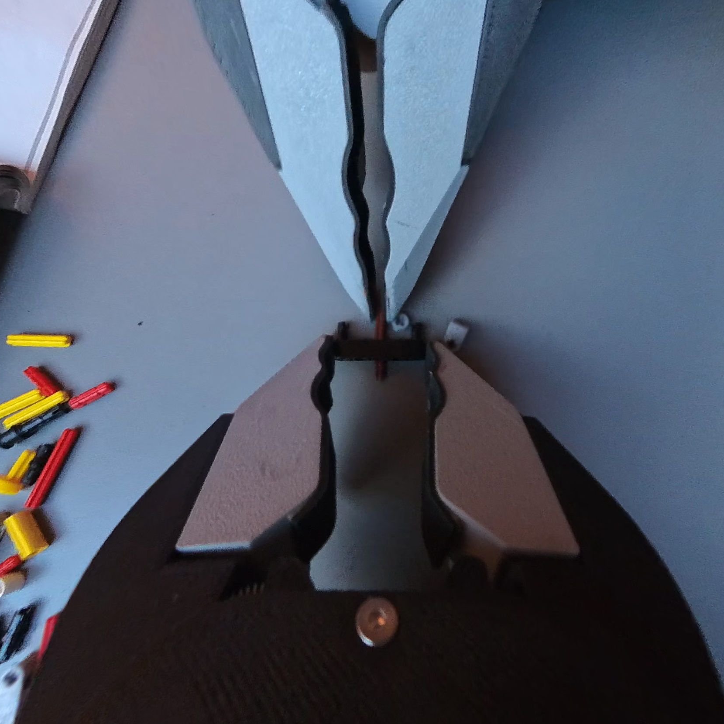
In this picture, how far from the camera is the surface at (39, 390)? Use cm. 14.9
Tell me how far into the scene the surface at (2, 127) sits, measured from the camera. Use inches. 6.9
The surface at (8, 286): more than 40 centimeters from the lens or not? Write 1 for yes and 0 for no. 0
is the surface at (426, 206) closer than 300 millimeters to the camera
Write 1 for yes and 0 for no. 1
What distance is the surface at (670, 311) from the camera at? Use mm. 156
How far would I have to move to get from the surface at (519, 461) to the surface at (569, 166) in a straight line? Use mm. 168
